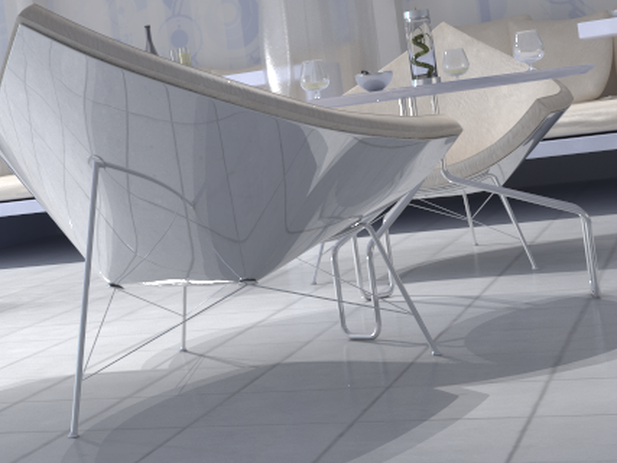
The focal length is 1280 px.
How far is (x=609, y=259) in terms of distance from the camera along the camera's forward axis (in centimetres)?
372

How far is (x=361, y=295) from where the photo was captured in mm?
3448

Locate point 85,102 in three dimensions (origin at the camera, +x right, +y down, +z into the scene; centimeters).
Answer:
(-39, -23, 222)

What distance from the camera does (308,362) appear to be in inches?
106

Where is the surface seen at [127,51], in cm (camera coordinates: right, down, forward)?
(-31, -31, 216)

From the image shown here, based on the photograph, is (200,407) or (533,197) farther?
(533,197)

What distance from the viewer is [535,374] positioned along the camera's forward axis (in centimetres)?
235

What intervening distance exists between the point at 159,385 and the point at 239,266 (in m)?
0.39

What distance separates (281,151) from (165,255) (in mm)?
340

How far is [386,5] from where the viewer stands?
702 centimetres

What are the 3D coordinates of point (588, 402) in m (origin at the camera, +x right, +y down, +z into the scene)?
(0.43, 0.26, 2.10)

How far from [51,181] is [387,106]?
2013mm

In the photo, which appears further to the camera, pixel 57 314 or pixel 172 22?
pixel 172 22

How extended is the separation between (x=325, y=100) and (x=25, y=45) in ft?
2.54

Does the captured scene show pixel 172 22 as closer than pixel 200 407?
No

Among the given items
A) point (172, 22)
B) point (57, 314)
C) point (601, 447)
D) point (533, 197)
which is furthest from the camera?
point (172, 22)

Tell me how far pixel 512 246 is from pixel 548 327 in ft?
5.02

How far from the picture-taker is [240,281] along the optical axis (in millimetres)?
2384

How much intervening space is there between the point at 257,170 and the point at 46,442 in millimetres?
595

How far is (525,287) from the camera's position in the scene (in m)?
3.38

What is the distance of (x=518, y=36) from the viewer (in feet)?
9.52

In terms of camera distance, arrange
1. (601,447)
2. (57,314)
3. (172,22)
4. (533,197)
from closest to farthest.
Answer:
1. (601,447)
2. (533,197)
3. (57,314)
4. (172,22)

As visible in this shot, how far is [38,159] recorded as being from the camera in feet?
7.92
